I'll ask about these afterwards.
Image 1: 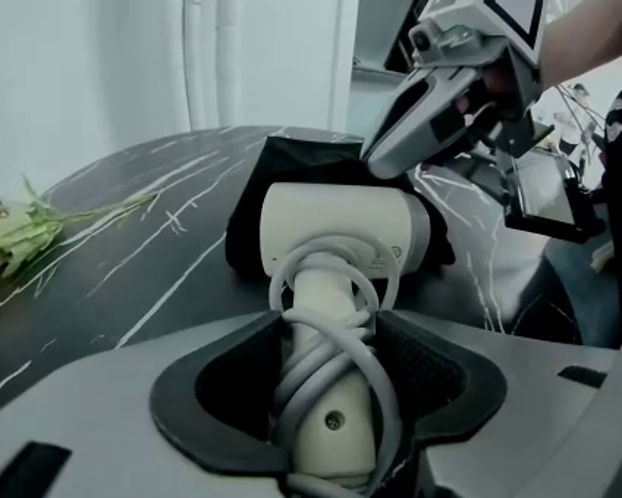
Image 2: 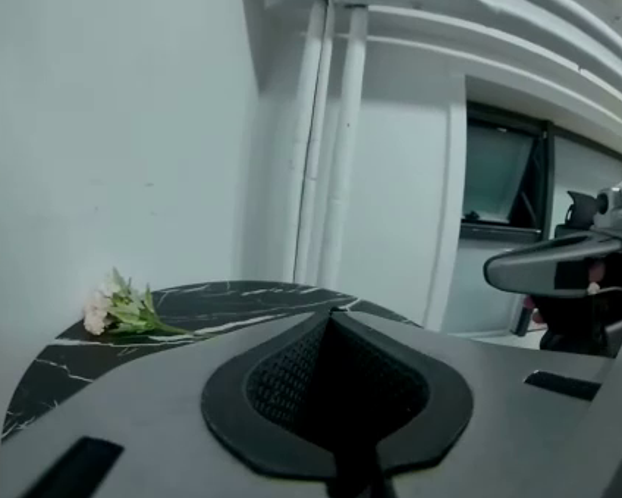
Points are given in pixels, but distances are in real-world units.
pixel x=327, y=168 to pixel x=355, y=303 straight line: 52.9 centimeters
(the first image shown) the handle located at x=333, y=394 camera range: 7.5 centimeters
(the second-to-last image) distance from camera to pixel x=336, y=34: 72.5 centimeters
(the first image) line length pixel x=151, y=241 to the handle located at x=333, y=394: 22.1 centimeters
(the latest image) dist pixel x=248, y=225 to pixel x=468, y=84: 144.6 centimeters
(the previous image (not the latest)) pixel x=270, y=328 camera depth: 8.9 centimeters
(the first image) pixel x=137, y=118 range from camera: 57.9 centimeters
